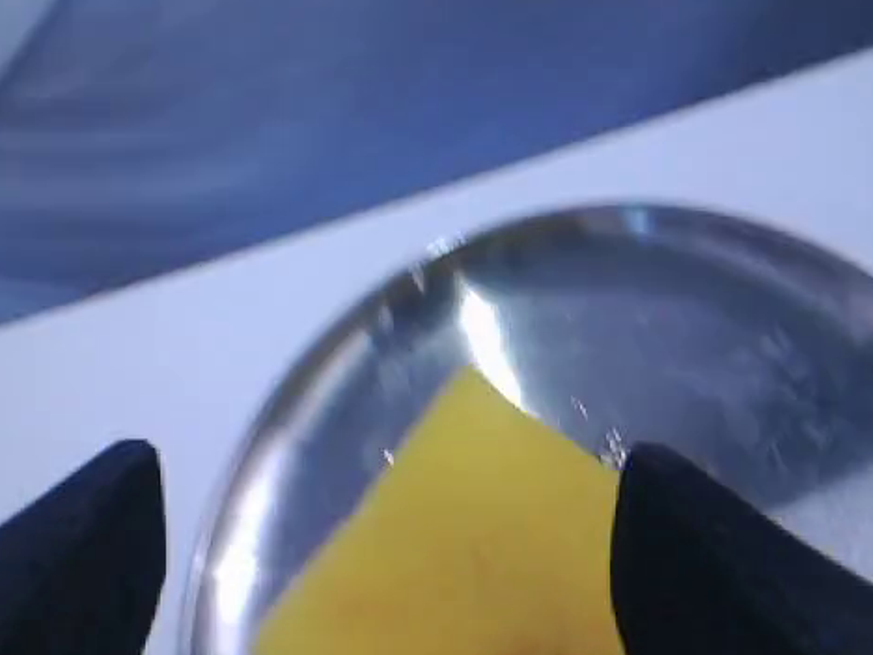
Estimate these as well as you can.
What lateral offset separates the silver plate at [704, 334] from the gripper's fingertips?
A) right: 10.8 centimeters
B) left: 10.8 centimeters
A)
From the fingertips, how far forward (along the gripper axis) is the silver plate at [704, 334]?
A) 17.8 centimeters
B) 9.3 centimeters
A)
